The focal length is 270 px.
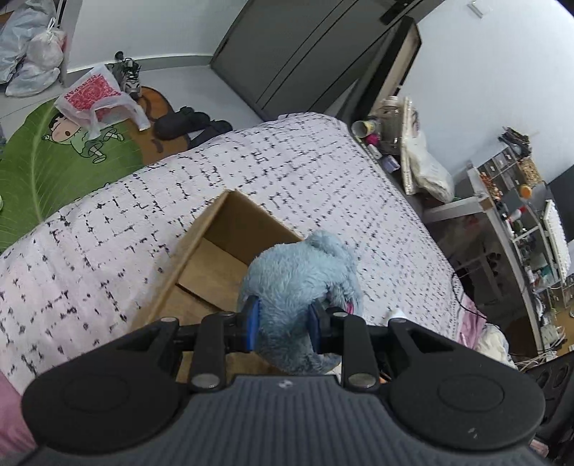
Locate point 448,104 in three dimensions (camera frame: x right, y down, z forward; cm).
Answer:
(67.2, -55.9, 84.6)

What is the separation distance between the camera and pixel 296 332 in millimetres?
133

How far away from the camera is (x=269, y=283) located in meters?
0.141

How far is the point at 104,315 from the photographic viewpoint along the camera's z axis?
20.1cm

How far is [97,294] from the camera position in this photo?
0.203 m

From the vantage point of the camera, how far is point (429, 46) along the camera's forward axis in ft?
2.491

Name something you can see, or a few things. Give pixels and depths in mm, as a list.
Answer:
- bed (323, 172): 516 mm

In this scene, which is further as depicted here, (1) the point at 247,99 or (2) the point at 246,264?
(1) the point at 247,99

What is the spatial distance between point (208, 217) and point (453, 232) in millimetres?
1046

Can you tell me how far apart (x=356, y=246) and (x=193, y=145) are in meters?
0.776

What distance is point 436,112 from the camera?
891mm

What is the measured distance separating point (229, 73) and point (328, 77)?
59.6cm

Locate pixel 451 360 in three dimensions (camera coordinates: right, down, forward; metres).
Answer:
(0.048, 0.035, 0.061)

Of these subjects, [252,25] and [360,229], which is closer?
[360,229]

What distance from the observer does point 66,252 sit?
0.193 metres

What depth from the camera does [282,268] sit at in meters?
0.146

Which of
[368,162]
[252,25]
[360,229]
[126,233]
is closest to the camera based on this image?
[126,233]

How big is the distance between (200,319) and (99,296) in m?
0.107
